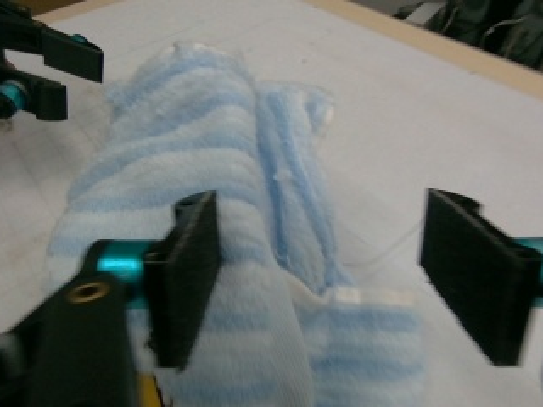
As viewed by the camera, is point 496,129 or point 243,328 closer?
point 243,328

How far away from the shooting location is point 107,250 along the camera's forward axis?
2.97 inches

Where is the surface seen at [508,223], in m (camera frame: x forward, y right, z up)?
(0.210, 0.139, -0.011)

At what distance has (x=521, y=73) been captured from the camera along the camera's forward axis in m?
0.311

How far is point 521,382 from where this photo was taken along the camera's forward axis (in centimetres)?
15.6

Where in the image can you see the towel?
[204,144]

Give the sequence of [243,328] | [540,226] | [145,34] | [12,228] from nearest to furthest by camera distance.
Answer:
[243,328] < [540,226] < [12,228] < [145,34]

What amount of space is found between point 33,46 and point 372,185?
24.2 centimetres

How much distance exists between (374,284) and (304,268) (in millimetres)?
51

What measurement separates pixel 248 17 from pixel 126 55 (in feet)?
0.463

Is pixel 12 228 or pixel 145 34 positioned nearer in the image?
pixel 12 228

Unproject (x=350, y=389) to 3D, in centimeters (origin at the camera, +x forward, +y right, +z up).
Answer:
(15.7, 3.4, -8.0)

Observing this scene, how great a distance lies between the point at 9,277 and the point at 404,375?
216 mm

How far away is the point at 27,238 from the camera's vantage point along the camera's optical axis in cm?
23.0

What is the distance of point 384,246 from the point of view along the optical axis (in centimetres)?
20.7

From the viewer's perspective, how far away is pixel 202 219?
3.46 inches

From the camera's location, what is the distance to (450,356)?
0.543 feet

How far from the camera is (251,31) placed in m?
0.394
